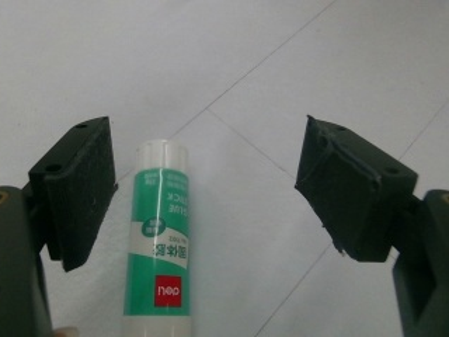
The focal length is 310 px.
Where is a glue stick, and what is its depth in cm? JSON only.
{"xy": [156, 318], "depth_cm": 10.4}
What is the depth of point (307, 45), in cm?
18.9
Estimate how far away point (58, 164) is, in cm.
7.9
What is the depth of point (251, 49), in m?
0.189
